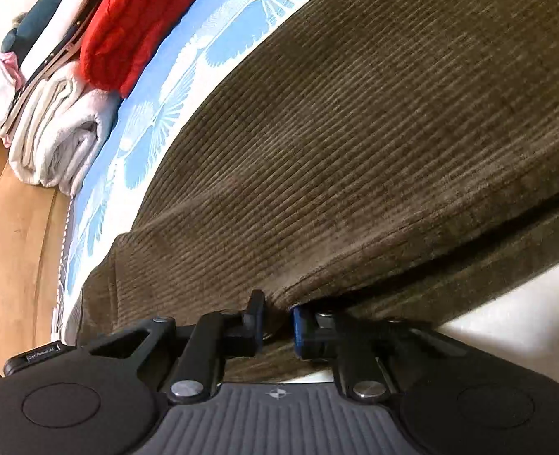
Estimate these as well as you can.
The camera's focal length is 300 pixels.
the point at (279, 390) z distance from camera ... 6 cm.
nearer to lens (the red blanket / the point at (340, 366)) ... The point at (340, 366).
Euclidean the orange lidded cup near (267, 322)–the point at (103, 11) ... Not in this picture.
